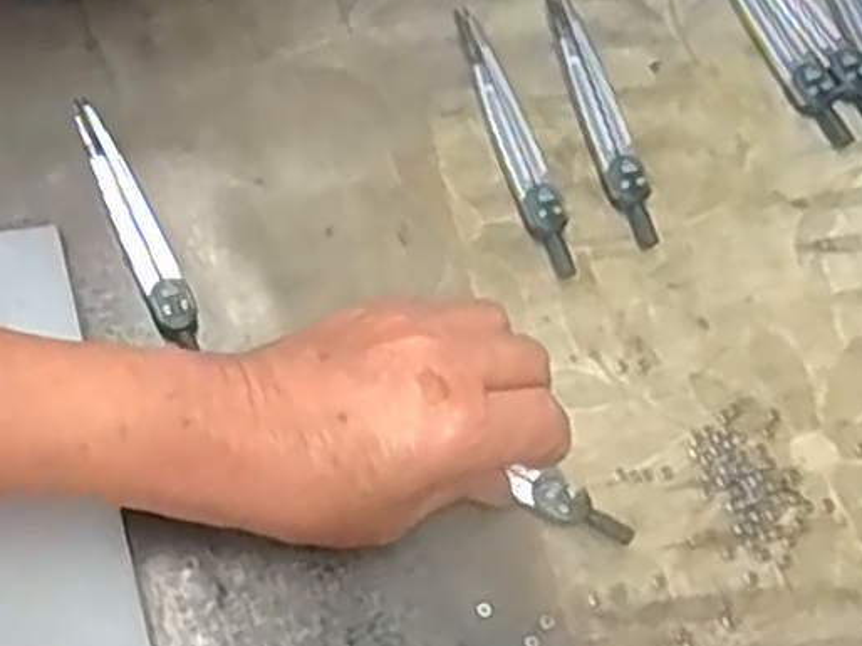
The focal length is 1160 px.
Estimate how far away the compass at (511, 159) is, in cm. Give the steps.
Edges: (455, 11), (574, 277)
Physical size ≈ 10.8 cm
Size in the image = √((574 − 455)² + (277 − 11)²) = 291 px
Depth = focal length × physical size ÷ size in the image = 1160 × 10.8 ÷ 291 = 43.1 cm
